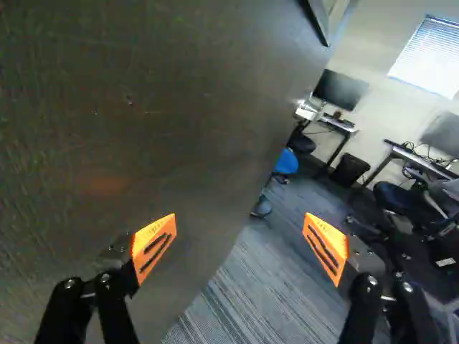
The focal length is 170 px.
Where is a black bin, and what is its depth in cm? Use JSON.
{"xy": [351, 168], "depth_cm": 231.2}
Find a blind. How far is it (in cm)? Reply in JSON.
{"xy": [426, 64], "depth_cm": 181.5}
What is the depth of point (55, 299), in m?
0.087
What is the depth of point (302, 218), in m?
1.643
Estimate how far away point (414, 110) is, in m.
1.965
